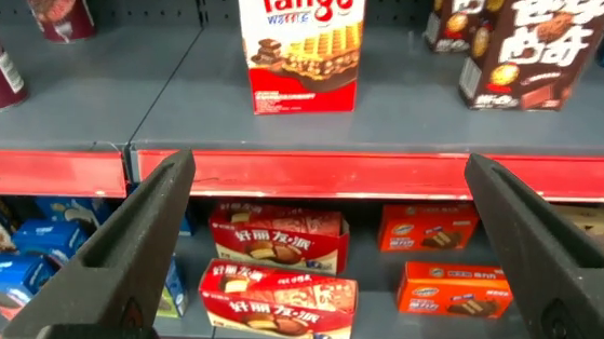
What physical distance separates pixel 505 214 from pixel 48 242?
0.660m

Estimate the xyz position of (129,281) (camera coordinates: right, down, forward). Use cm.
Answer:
(-3.6, 2.3, 7.3)

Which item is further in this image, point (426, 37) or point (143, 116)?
point (426, 37)

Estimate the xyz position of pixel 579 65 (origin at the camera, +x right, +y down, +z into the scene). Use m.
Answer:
(0.235, -0.088, 0.292)

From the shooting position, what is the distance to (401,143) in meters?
0.288

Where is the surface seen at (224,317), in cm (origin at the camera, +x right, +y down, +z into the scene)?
(-12.1, 23.1, 54.4)

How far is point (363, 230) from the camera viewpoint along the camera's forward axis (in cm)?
69.7

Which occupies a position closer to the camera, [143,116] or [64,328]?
[64,328]

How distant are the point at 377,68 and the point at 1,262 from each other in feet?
1.979

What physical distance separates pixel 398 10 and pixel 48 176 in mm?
447

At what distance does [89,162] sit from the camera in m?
0.295

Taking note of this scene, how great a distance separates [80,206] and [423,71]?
0.623 metres

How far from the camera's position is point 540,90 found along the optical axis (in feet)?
1.007

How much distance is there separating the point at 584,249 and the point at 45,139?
0.359m

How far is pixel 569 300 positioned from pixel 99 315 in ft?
0.301

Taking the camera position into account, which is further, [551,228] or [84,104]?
[84,104]

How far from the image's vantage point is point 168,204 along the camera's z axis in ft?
0.314

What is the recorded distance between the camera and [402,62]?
0.401m

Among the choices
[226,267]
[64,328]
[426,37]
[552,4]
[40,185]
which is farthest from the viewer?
[226,267]

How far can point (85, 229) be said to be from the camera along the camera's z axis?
0.671 meters

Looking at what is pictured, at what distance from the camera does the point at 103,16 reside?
0.505 meters

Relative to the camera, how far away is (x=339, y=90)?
310 millimetres

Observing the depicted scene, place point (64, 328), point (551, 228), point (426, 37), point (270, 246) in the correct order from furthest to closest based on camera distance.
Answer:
point (270, 246) > point (426, 37) > point (551, 228) > point (64, 328)
